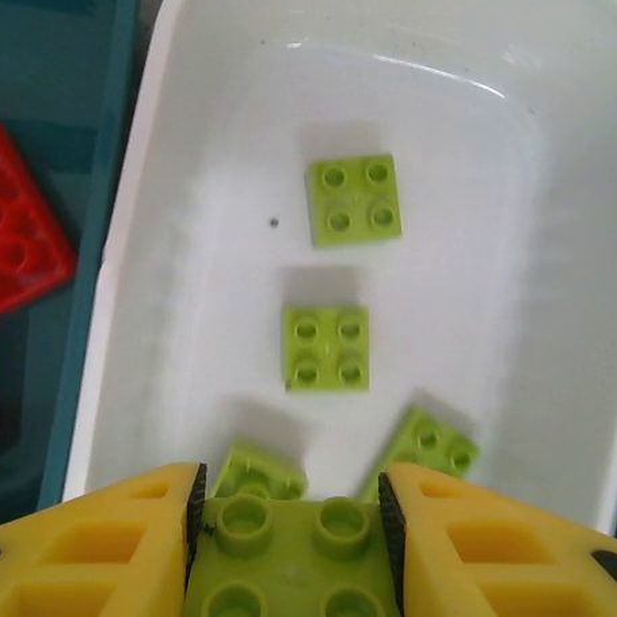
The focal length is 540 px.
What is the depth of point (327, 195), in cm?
19.8
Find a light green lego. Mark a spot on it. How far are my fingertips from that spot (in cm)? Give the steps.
Where the fingertips would meet: at (291, 490), depth ≈ 9.4 cm
Light green lego: at (326, 339), depth ≈ 19.8 cm
Ahead = object depth - fingertip depth = 19.8 - 9.4 = 10.4 cm
Right of the fingertips ≈ 1.4 cm
Down from the fingertips ≈ -1.7 cm
Distance = √(ahead² + right² + down²) = √(10.4² + 1.4² + (-1.7)²) = 10.6 cm
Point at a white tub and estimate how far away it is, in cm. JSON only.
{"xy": [525, 91], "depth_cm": 21.2}
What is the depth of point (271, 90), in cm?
21.0
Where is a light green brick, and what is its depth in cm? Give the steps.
Location: (278, 559)
Edges: (197, 555), (387, 555)
Apparent size = 387 - 197 = 190 px
Actual size ≈ 3.0 cm
Depth = focal length · actual size / apparent size = 540 · 3.0 / 190 = 8.5 cm
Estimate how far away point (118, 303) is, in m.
0.154
